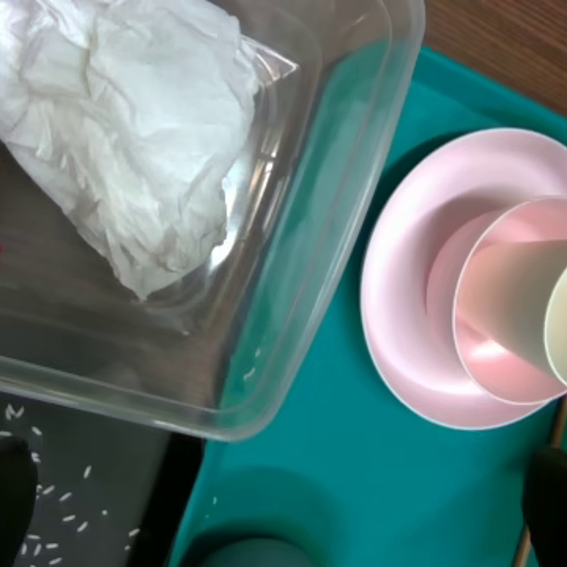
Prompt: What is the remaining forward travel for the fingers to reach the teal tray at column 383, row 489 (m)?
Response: 0.174

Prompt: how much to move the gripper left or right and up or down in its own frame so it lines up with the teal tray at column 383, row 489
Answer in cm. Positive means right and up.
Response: [6.8, -19.9]

